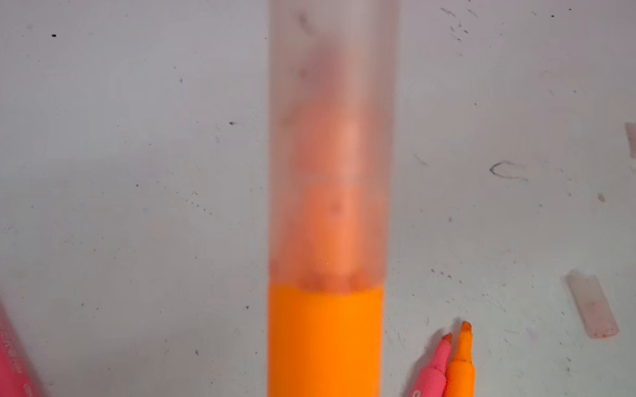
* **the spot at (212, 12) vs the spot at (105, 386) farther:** spot at (212, 12)
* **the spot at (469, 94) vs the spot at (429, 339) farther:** spot at (469, 94)
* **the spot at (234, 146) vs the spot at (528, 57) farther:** spot at (528, 57)
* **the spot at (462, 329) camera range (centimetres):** 24.1
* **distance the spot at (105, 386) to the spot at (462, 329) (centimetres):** 19.7
